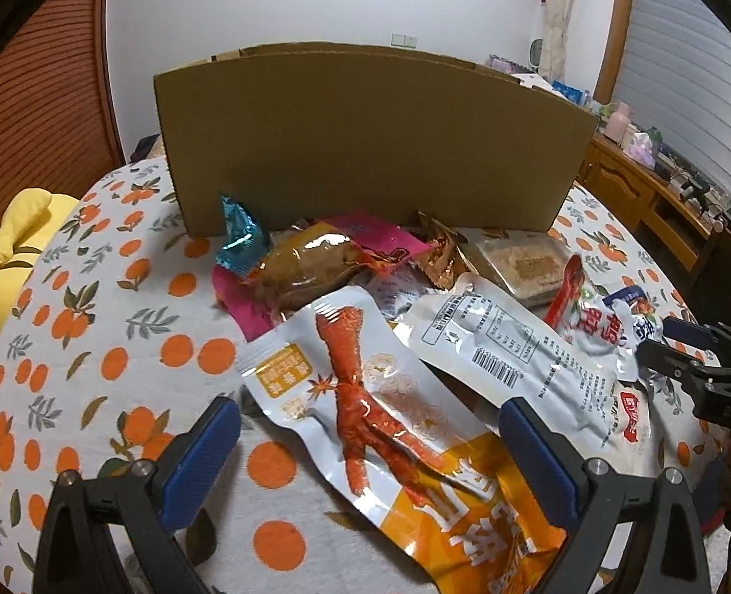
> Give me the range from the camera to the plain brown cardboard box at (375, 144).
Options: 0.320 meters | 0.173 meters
0.173 meters
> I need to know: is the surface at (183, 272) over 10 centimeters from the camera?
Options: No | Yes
Yes
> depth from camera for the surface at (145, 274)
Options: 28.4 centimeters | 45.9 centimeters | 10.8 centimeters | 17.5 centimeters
17.5 centimeters
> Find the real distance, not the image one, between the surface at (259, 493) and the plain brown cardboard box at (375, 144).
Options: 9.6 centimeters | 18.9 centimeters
18.9 centimeters
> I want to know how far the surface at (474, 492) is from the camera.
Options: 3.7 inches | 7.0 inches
3.7 inches
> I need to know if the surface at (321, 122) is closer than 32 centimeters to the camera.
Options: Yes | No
Yes
